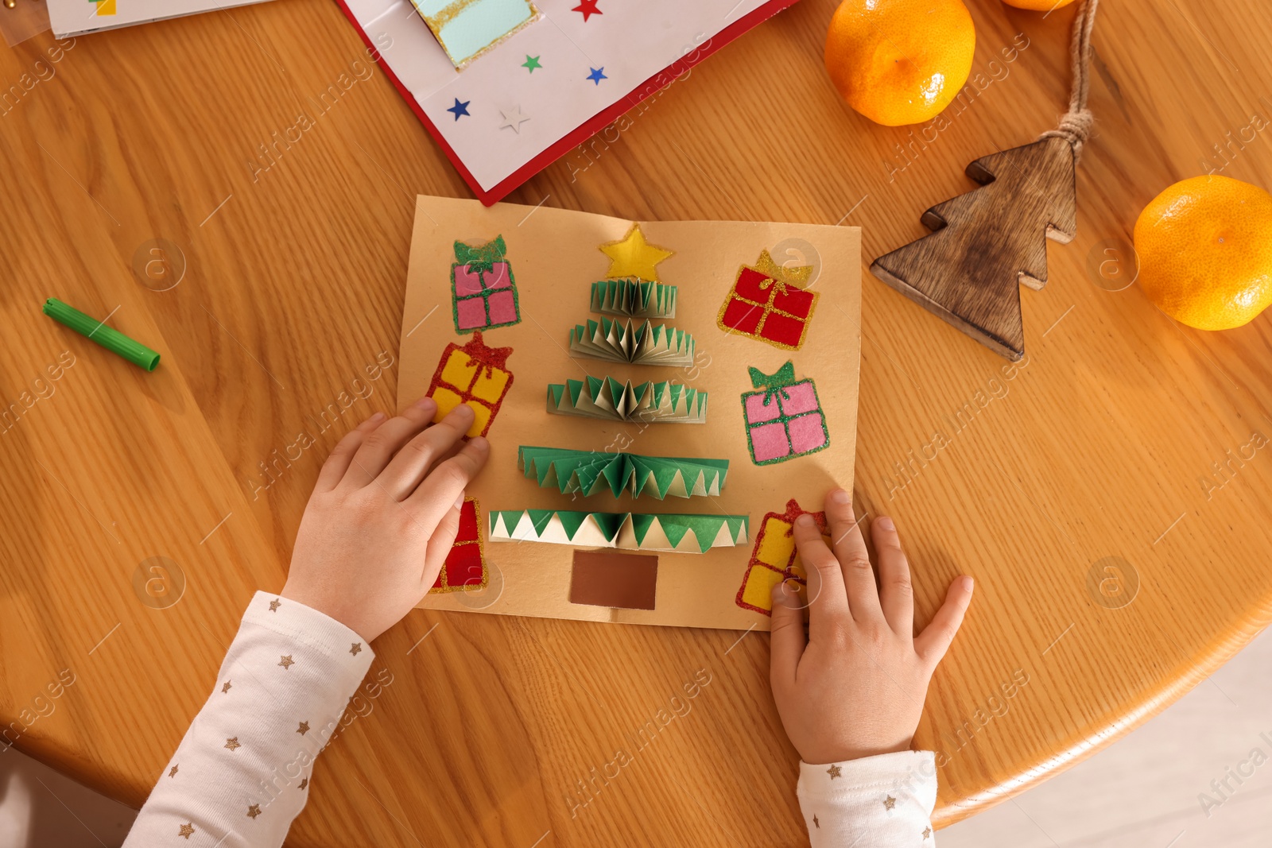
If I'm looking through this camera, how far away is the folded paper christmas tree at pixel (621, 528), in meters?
Roughly 0.402 m.
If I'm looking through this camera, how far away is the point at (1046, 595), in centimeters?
40.5 cm or so.
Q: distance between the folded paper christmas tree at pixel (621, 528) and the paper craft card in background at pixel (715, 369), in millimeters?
Best guess: 87 mm.
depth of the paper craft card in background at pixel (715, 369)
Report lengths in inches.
It's 16.6 in away.
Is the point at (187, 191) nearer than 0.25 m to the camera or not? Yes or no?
no
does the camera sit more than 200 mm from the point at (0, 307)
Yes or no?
yes
